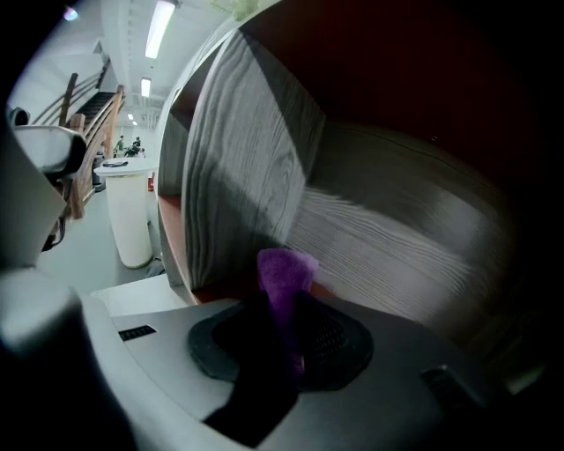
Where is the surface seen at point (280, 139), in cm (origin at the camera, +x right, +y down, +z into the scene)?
(-0.2, -7.5, 10.4)

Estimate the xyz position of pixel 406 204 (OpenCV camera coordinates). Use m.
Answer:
(0.126, -0.021, 0.106)

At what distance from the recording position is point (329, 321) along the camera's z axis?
6.1 centimetres

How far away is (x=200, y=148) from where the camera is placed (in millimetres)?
63

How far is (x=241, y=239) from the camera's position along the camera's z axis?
0.125 meters

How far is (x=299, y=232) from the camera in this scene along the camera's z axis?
0.192m

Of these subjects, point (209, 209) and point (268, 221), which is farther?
point (268, 221)

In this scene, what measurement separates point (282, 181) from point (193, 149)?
0.087 meters

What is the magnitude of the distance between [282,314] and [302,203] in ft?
0.451

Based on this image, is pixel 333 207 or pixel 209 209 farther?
pixel 333 207

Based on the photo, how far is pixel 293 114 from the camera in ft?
0.326

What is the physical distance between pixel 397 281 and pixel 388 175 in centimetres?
11.6

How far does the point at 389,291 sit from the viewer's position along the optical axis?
0.121 meters

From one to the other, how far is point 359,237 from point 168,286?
0.583m

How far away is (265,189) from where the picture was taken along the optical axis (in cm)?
11.9

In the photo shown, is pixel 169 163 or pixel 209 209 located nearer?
pixel 209 209

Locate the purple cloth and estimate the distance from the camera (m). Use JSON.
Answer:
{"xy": [284, 269], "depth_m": 0.101}

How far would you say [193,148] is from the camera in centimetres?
6.0
